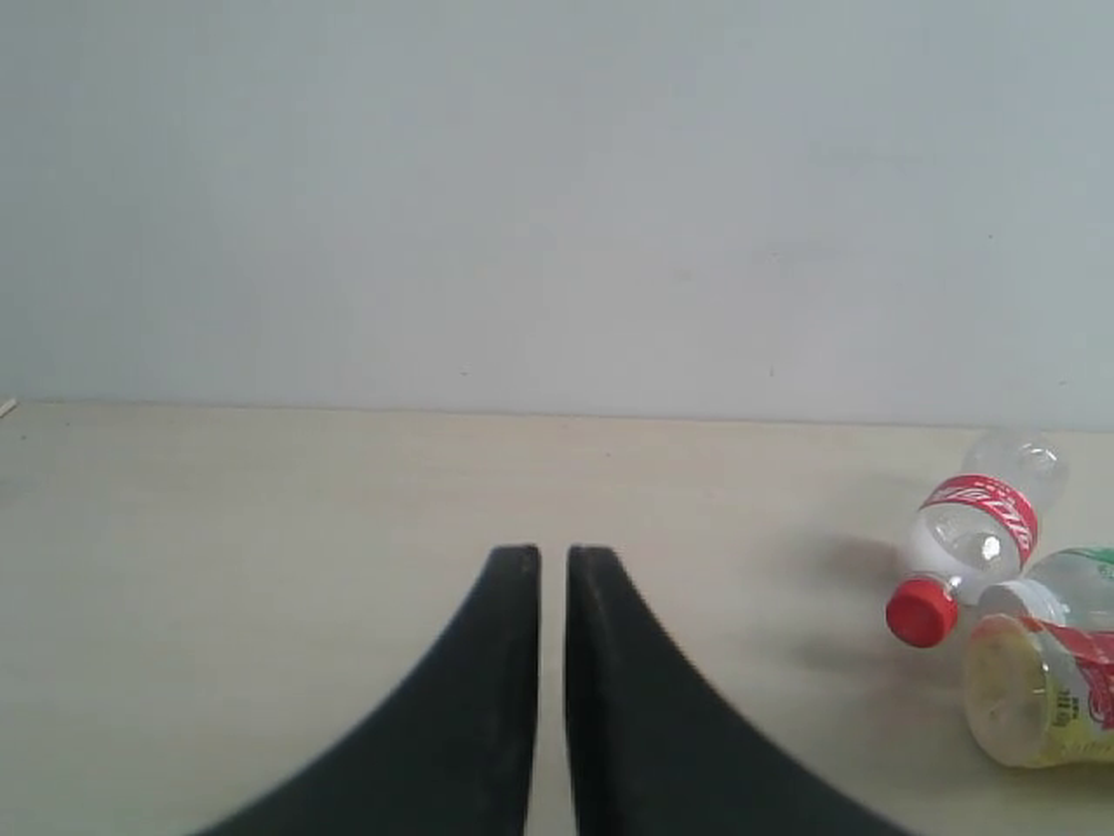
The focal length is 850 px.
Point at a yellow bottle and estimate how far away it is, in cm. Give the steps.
Location: (1038, 680)
Opposite edges: (1038, 622), (1038, 767)
Size in pixels = 767 − 622 = 145 px
Physical size ≈ 5.9 cm
Distance = focal length × physical size ÷ size in pixels = 850 × 5.9 ÷ 145 = 34.6 cm
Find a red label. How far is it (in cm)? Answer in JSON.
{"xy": [987, 495], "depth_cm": 48.4}
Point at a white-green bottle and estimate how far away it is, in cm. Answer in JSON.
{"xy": [1066, 591], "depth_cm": 39.4}
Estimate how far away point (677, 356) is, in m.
0.683
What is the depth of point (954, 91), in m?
0.584
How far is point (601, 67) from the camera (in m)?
0.573
